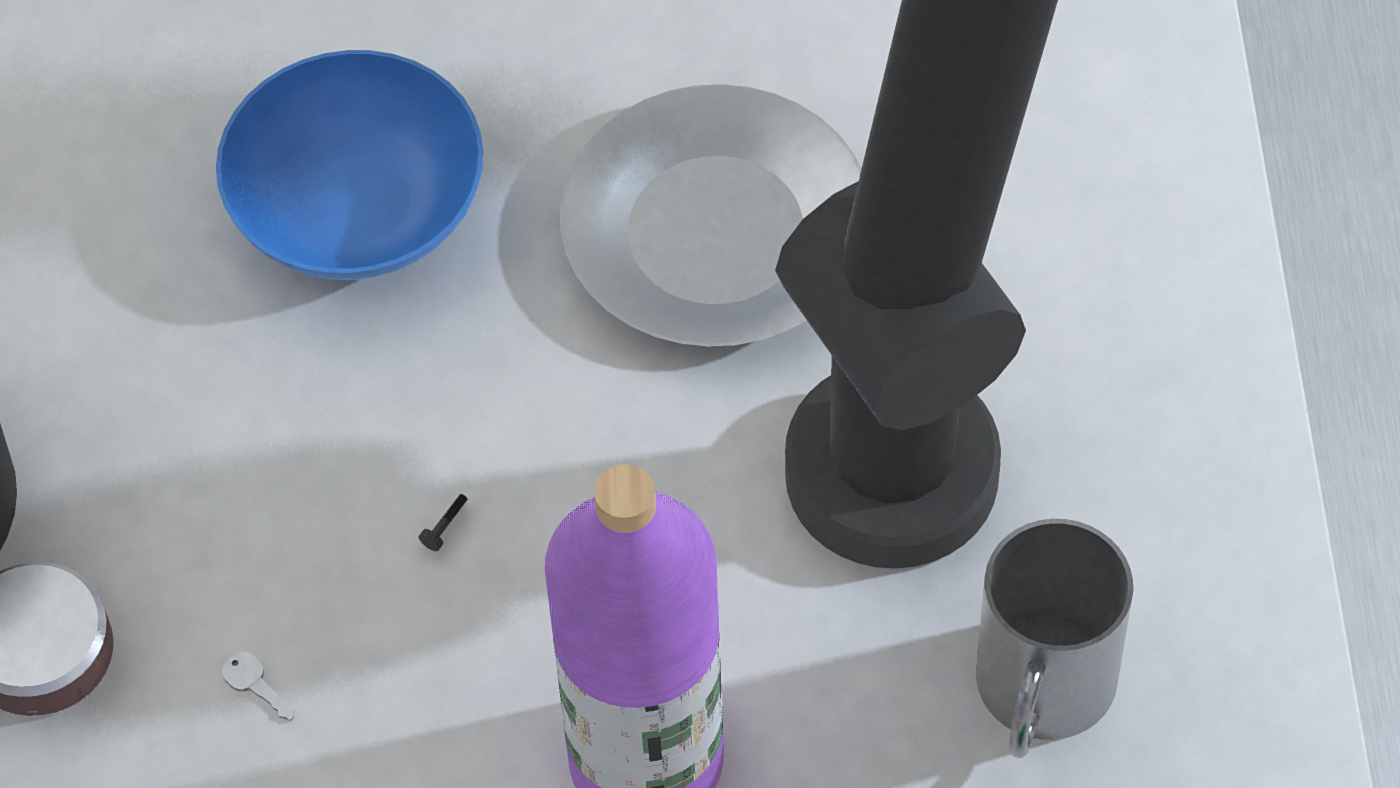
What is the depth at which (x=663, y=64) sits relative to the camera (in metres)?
2.363

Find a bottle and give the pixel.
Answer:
(637, 638)

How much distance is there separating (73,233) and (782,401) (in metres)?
0.451

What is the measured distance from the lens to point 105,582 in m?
2.188

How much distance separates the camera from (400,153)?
7.638 feet

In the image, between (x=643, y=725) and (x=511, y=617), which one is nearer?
(x=643, y=725)

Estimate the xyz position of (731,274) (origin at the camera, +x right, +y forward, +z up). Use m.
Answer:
(0.019, 2.280, 0.072)

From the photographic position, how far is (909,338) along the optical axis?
1.981m

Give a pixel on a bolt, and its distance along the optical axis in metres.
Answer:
(434, 535), 2.183 metres

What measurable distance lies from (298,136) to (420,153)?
0.251ft

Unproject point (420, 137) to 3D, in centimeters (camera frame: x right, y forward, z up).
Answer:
(-17.2, 232.5, 15.8)

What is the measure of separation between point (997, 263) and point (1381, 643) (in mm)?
745

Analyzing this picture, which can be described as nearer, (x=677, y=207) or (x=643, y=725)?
(x=643, y=725)

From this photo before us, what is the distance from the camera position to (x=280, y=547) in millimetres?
2197

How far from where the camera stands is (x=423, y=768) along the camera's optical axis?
6.969 ft

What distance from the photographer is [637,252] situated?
2289 millimetres

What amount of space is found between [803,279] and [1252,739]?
374mm

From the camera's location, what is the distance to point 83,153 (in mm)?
2339

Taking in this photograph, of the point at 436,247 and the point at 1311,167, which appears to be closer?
the point at 436,247
